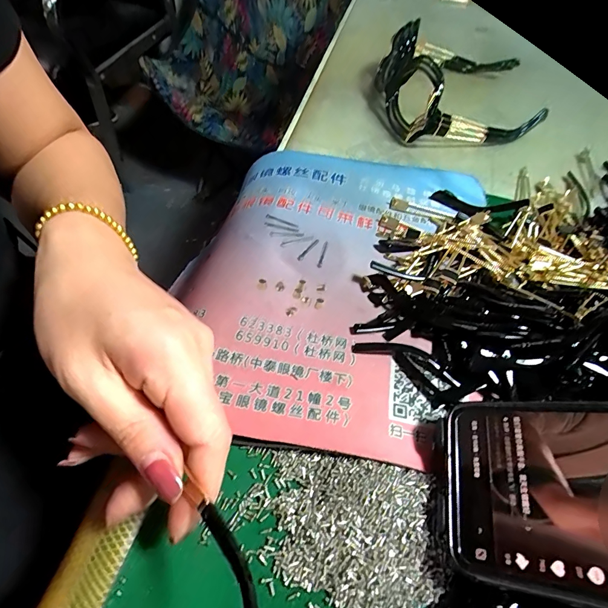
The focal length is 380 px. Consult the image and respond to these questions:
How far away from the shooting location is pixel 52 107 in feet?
0.95

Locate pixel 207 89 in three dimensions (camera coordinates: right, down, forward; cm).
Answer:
(-28.2, -62.7, 111.7)

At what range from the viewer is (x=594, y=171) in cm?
39.3

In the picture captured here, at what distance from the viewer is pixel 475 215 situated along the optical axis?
30.2cm

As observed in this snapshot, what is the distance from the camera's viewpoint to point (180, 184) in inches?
63.17

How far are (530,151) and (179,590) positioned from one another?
459mm

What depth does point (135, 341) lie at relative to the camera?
0.16 metres

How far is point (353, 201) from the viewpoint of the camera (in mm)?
310

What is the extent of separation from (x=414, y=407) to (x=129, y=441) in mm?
155

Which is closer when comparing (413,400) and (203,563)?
(203,563)

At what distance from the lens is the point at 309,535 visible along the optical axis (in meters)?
0.18

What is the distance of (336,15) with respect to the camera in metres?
1.09

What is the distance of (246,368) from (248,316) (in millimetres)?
34

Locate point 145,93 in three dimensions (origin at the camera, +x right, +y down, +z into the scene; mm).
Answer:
(-706, -934, 1697)

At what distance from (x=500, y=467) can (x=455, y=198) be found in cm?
21.8

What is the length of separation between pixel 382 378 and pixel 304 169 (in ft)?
0.62

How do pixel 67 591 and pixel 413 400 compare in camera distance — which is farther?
pixel 413 400

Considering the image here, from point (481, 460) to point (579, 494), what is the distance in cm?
3.9

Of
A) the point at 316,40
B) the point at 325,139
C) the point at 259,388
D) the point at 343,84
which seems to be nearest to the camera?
the point at 259,388

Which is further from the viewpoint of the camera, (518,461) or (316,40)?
(316,40)

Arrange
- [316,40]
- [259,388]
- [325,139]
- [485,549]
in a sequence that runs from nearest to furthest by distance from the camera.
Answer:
[485,549] < [259,388] < [325,139] < [316,40]

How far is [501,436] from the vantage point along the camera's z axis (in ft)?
0.62

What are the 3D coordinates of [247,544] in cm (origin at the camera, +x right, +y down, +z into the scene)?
(-2.8, 11.7, 18.6)
